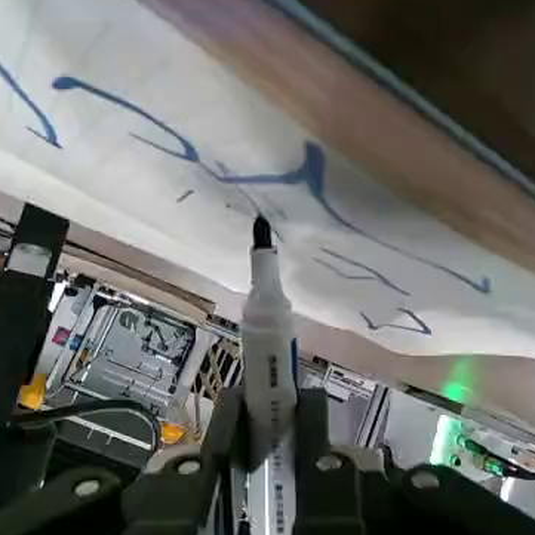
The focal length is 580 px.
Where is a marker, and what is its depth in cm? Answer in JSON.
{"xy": [266, 325], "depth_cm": 13.6}
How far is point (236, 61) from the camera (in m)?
0.070
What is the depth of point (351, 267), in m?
0.146
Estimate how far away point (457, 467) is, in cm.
79.3
